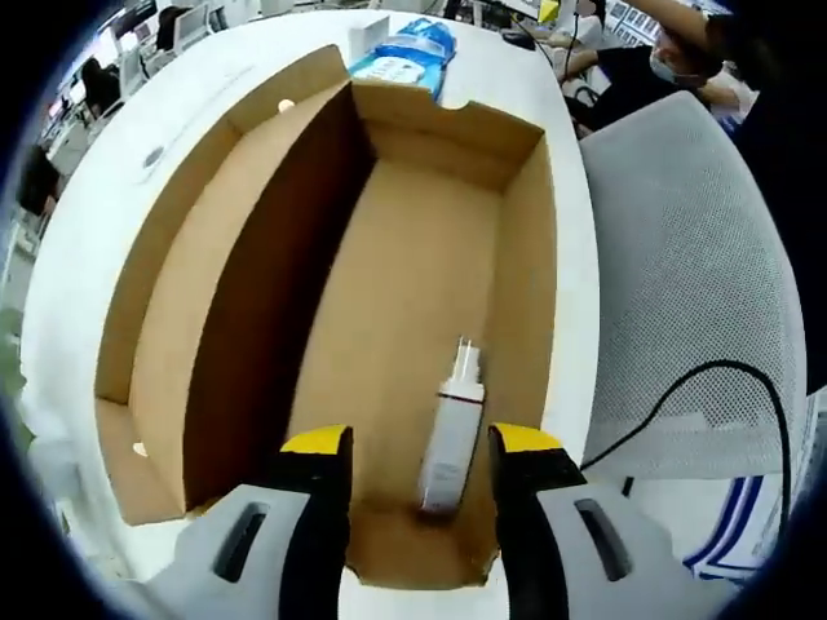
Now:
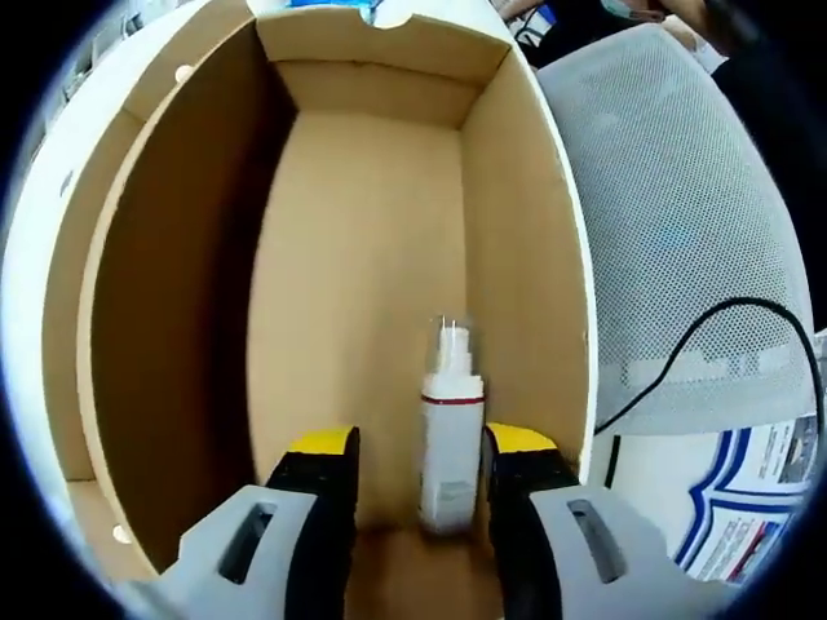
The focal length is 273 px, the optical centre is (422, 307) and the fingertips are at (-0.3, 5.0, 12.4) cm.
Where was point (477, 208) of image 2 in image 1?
[504, 259]
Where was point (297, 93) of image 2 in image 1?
[378, 145]
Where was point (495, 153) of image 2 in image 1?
[523, 218]
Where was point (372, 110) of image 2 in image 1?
[435, 169]
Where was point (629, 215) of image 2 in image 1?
[648, 272]
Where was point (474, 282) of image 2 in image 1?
[491, 315]
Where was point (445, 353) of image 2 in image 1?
[459, 364]
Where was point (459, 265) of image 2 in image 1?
[482, 301]
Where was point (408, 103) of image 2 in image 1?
[463, 168]
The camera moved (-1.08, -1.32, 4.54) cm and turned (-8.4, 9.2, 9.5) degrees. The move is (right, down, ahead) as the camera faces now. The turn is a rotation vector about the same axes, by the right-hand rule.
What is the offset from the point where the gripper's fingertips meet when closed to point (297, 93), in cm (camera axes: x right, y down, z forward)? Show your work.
In image 1: (378, 145)
Lens distortion: too large to triangulate
Depth: about 12.9 cm
Right of the camera: about -8.6 cm
Down from the camera: about -14.6 cm
Offset = (right, down, depth) - fingertips = (-8.6, -14.6, 12.9) - (-0.3, 5.0, 12.4) = (-8.3, -19.6, 0.5) cm
Is that point where the fingertips would close? no
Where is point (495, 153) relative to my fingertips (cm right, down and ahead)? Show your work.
In image 1: (523, 218)
Lens distortion: large, but it has little effect on this depth
Corrected for the turn = (523, 218) rotated by (8.4, -9.2, -9.5) degrees = (461, 164)
Disparity in x = 461 - 495 = -34 px
Pixels from centre = 461 - 422 = 39 px
Depth = (focal length * move right - pixels from centre * move ahead) / disparity = (273 * (-1.08) - 39 * 4.54) / (-34) = (-294.84 - 177.06) / (-34) = -471.9 / (-34) = 13.9 cm
Right of the camera: about 4.3 cm
Down from the camera: about -9.1 cm
Offset = (right, down, depth) - fingertips = (4.3, -9.1, 13.9) - (-0.3, 5.0, 12.4) = (4.6, -14.1, 1.5) cm
Is that point where the fingertips would close? no
